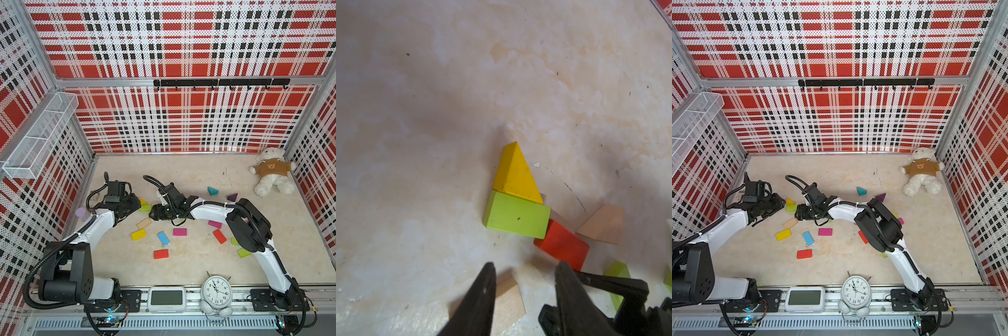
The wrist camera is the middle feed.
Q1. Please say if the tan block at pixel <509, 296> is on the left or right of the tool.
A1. left

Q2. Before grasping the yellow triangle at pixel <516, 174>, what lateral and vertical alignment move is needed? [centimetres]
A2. left 0.7 centimeters / up 1.2 centimeters

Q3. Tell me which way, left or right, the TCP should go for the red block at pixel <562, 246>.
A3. right

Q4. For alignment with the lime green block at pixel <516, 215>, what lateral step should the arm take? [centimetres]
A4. left 0.7 centimeters

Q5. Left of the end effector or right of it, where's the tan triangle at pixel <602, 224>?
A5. right

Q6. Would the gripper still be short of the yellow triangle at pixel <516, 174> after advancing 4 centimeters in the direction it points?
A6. yes

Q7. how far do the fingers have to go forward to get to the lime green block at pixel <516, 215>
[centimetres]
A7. 7.0 centimeters

